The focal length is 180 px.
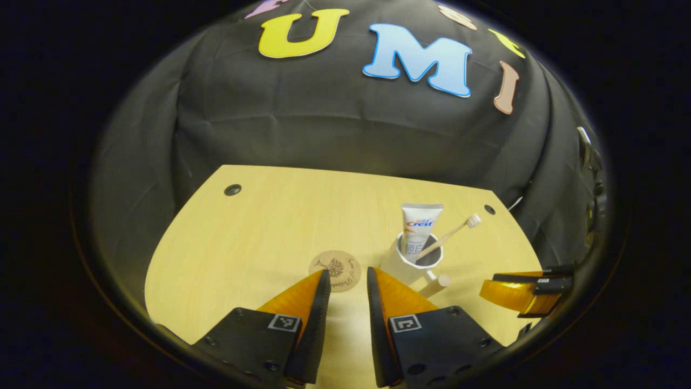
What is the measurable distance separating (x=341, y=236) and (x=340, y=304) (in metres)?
0.19

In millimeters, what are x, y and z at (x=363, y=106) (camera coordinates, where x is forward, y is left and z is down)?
(519, -58, -356)

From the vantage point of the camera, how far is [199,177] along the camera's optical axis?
0.69 metres

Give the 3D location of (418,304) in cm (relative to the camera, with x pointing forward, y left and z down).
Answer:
(8.2, -4.5, 7.6)

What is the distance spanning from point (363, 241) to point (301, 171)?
14.41 inches

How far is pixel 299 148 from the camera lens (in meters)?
0.62

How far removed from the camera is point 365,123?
0.56 metres

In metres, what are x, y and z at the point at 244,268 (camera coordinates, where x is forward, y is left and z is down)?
(0.300, 0.222, 0.176)

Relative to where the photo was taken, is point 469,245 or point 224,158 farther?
point 224,158

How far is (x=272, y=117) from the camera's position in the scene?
53.1cm

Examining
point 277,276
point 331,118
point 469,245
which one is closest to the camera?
point 277,276

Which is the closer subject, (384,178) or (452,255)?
(452,255)

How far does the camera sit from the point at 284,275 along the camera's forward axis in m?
0.31

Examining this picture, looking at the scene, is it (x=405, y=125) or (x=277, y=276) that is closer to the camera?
(x=277, y=276)

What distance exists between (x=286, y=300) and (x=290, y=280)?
0.25 metres

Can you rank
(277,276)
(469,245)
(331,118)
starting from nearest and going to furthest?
(277,276) → (469,245) → (331,118)

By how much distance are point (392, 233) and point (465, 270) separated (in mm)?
233

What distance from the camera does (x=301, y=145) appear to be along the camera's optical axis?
24.27 inches

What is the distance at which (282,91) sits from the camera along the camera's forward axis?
0.46 m

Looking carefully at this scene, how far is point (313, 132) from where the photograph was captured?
1.913 feet

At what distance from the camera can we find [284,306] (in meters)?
0.08

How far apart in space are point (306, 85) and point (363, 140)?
30.9 cm

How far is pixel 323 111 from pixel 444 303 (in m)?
0.72
